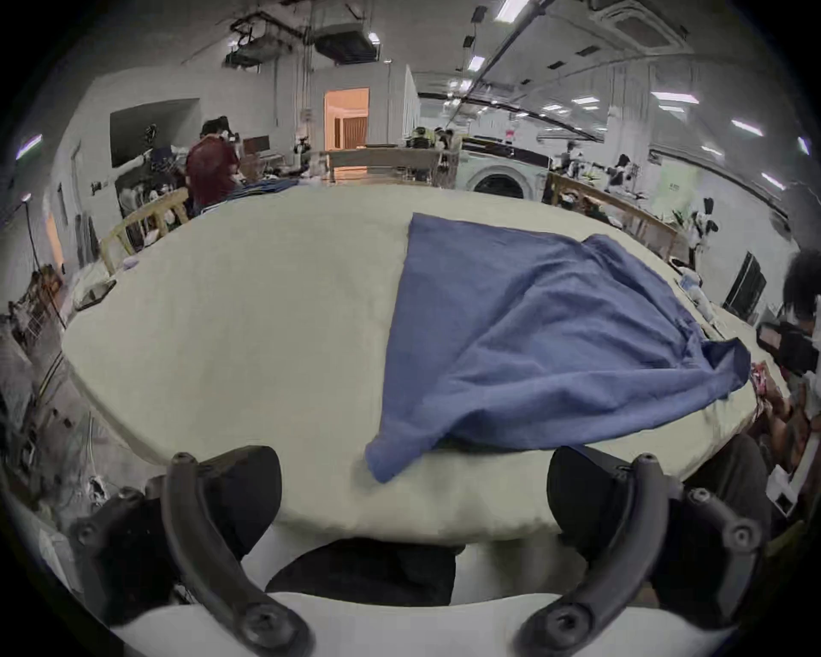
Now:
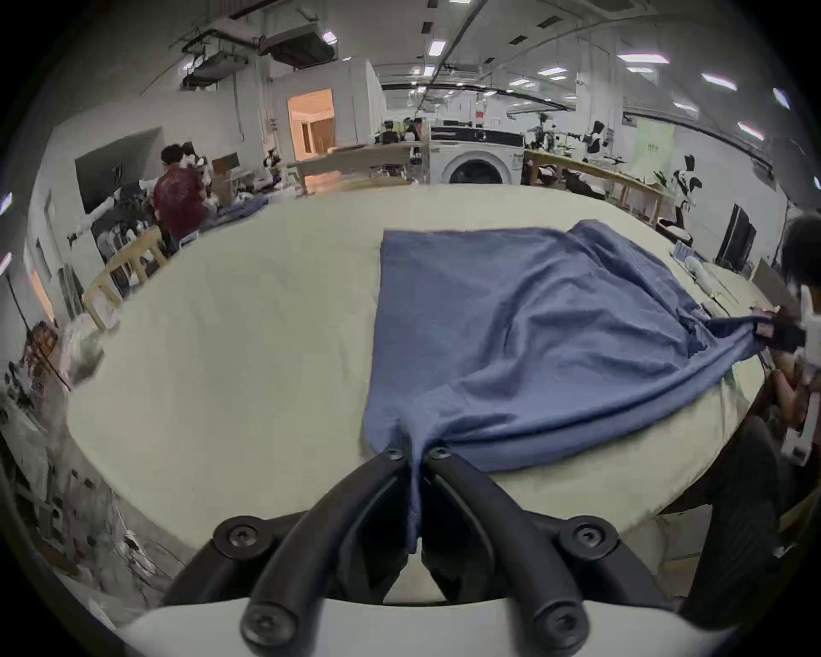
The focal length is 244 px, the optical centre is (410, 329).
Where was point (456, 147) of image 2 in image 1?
[484, 160]
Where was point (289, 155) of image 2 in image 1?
[319, 145]
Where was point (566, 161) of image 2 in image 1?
[588, 188]
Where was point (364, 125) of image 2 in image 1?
[396, 128]
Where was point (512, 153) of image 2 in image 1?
[537, 173]
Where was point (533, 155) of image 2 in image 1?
[557, 177]
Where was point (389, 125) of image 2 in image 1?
[421, 131]
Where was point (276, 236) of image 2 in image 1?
[308, 206]
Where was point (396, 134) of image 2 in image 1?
[427, 141]
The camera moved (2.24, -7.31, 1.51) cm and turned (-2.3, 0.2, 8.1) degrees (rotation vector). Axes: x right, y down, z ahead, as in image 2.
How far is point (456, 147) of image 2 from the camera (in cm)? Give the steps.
Same point in image 1: (484, 160)
Lens distortion: too large to triangulate
Depth ≈ 113.8 cm
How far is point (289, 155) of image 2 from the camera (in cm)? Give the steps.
Same point in image 1: (319, 145)
Lens distortion: too large to triangulate
Depth ≈ 456.3 cm
